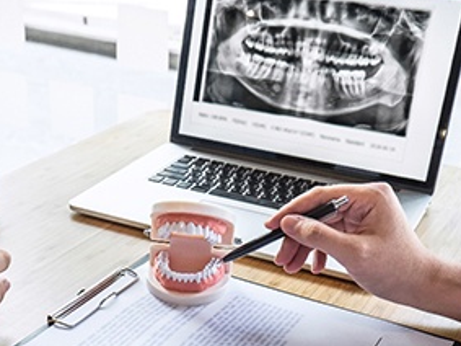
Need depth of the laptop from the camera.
107.4 cm

